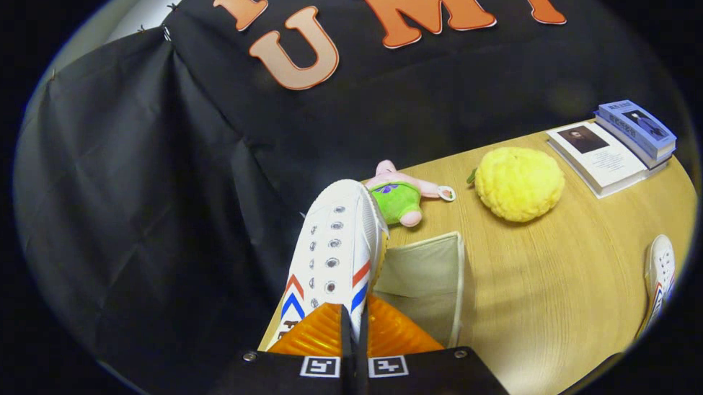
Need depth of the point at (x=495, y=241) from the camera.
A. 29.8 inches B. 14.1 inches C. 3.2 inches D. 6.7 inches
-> B
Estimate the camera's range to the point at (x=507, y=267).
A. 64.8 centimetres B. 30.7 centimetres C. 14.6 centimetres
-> B
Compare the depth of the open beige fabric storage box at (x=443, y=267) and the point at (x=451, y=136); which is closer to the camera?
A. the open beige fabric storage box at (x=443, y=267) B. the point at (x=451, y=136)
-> A
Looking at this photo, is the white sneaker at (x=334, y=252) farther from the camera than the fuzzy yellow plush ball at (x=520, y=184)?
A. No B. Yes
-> A
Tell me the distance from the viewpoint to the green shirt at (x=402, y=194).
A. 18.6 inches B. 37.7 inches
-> A
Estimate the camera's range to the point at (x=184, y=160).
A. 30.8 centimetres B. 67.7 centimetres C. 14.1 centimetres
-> B
